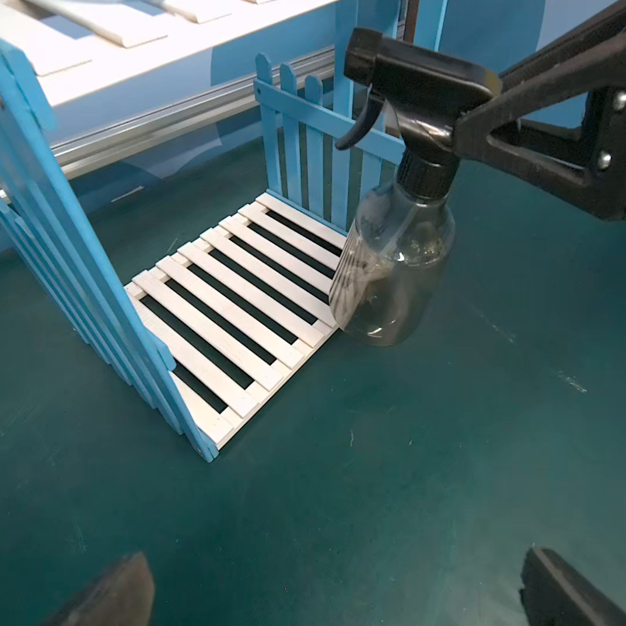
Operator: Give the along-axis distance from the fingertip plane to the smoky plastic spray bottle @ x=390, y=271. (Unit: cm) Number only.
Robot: 16.1
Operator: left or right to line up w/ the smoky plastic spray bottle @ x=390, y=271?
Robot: right
